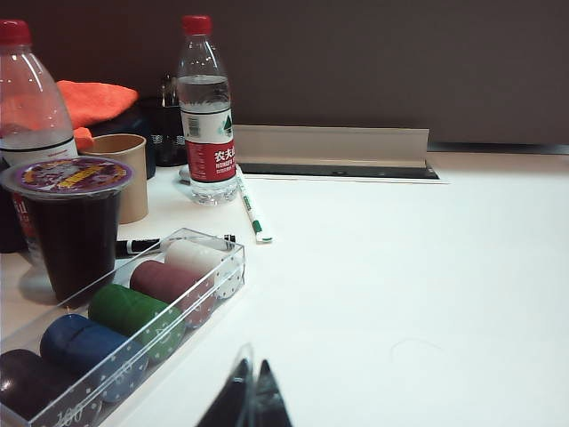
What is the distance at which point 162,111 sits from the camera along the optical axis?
0.658 metres

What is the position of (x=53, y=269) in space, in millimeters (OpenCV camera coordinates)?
(-200, 47, 341)

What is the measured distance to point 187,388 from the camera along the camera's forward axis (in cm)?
28.3

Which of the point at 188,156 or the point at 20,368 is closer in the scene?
the point at 20,368

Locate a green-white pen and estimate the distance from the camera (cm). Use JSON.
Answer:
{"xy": [252, 213], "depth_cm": 51.8}

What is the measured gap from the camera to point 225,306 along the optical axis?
361 mm

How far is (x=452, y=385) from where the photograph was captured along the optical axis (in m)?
0.286

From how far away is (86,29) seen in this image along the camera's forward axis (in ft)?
2.238

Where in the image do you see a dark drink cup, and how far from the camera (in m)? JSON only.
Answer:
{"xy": [74, 223], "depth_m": 0.318}

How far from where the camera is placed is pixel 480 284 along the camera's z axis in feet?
1.290

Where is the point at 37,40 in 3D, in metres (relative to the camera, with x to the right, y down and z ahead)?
(-0.438, -0.300, 0.695)

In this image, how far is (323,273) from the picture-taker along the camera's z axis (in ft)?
1.339

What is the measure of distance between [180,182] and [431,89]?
1.468 feet

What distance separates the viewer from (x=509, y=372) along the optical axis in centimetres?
29.7

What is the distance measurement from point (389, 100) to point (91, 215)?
1.789 feet

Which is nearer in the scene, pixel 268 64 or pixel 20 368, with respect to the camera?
pixel 20 368

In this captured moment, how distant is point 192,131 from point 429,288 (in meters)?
0.330

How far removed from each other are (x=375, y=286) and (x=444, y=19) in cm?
47.9

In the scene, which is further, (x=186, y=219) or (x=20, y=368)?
(x=186, y=219)
